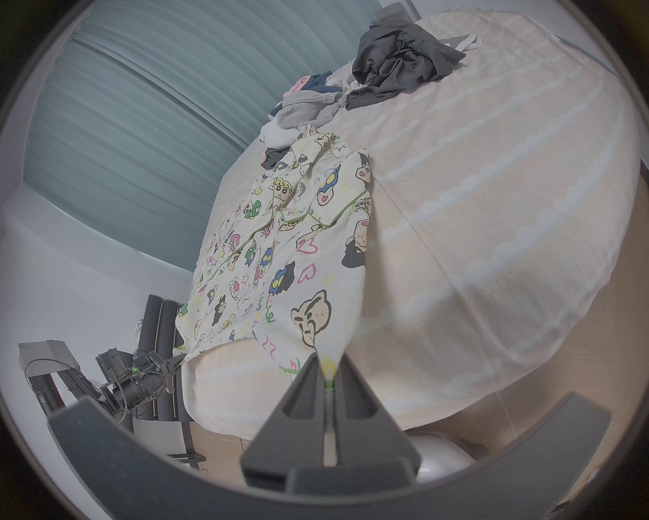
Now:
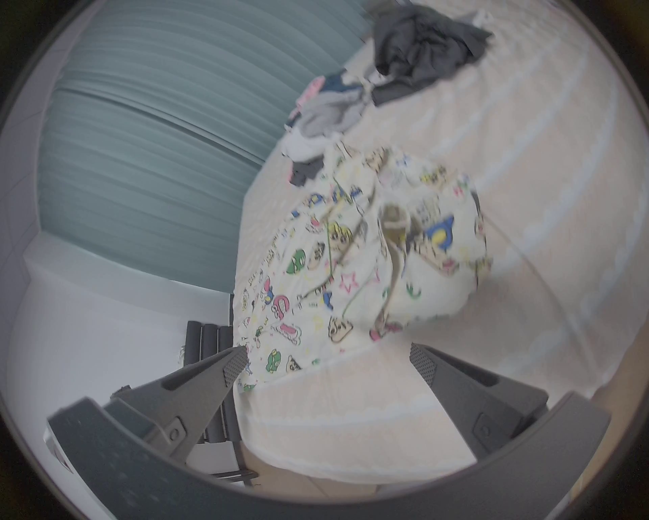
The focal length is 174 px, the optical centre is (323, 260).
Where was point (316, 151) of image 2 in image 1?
[287, 140]
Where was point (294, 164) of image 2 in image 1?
[268, 149]
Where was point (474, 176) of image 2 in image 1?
[392, 167]
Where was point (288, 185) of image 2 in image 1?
[260, 168]
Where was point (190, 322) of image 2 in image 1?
[151, 296]
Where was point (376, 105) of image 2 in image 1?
[347, 108]
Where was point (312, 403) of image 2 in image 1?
[238, 349]
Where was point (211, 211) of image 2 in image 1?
[189, 186]
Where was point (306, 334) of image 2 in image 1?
[243, 288]
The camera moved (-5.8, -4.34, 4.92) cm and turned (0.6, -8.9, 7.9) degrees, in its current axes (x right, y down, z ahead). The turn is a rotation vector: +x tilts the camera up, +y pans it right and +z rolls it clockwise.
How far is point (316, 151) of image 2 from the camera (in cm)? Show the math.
In image 1: (287, 140)
Lens distortion: too large to triangulate
Depth by eye ≈ 38.2 cm
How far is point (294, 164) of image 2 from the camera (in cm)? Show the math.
In image 1: (268, 149)
Lens distortion: too large to triangulate
Depth by eye ≈ 42.6 cm
